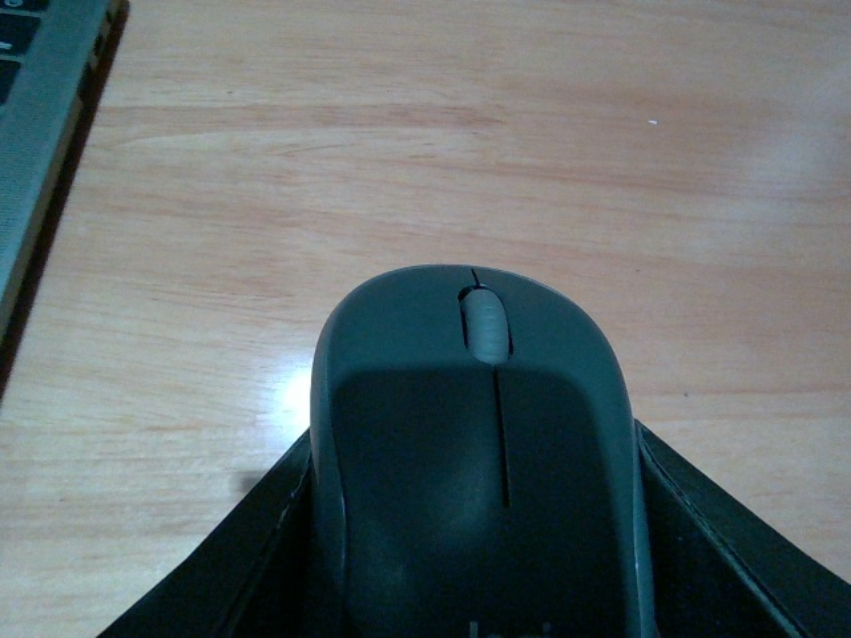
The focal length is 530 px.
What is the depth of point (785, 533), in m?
0.13
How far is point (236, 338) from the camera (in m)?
0.13
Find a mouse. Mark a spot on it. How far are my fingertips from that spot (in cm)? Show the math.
Where the fingertips would meet: pixel (467, 444), depth: about 10.0 cm
Mouse: pixel (476, 495), depth: about 7.6 cm
Ahead = object depth - fingertip depth = 7.6 - 10.0 = -2.4 cm
Right of the fingertips: about -0.1 cm
Down from the fingertips: about 0.2 cm
Total distance = sqrt(ahead^2 + right^2 + down^2) = sqrt((-2.4)^2 + (-0.1)^2 + 0.2^2) = 2.4 cm
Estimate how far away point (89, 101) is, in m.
0.16
